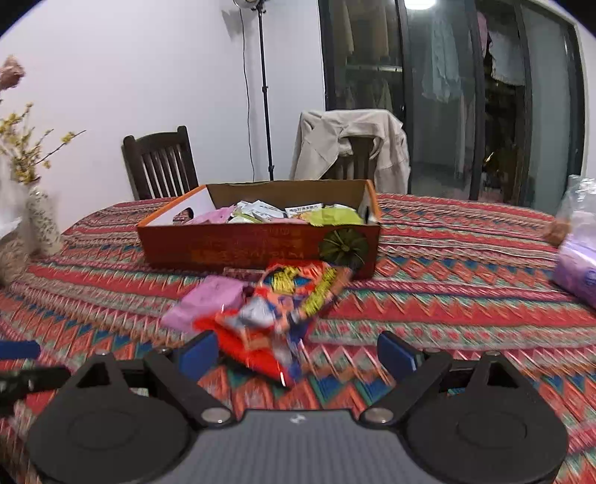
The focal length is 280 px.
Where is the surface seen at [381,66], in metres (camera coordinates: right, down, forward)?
(0.604, -1.478, 1.560)

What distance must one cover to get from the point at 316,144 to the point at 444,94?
1572 millimetres

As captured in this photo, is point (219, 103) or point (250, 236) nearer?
point (250, 236)

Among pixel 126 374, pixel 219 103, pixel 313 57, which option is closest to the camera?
pixel 126 374

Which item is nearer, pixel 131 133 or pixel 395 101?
pixel 131 133

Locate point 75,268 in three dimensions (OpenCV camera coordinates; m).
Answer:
(-0.413, -0.001, 0.387)

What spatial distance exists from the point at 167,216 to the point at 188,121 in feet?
3.242

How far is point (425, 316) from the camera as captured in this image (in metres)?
0.251

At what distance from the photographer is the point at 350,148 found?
45.52 inches

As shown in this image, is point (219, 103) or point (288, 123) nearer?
point (219, 103)

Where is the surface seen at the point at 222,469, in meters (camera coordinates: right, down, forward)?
(-0.014, 0.037, 0.039)

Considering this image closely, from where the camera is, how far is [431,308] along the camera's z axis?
0.854ft

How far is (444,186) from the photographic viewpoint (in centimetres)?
202.7

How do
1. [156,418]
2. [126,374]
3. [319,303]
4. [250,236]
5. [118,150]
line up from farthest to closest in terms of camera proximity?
[118,150] → [250,236] → [319,303] → [126,374] → [156,418]

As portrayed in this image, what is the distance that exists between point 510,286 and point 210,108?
1.496 m

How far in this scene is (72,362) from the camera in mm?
205

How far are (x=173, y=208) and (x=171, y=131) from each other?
851 millimetres

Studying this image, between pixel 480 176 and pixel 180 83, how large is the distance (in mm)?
2021

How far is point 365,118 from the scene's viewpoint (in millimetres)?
1074

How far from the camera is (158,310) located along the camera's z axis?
28.1 cm

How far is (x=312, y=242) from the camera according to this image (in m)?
0.301

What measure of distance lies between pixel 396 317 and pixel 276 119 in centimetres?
172.9

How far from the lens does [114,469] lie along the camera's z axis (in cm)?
3.2
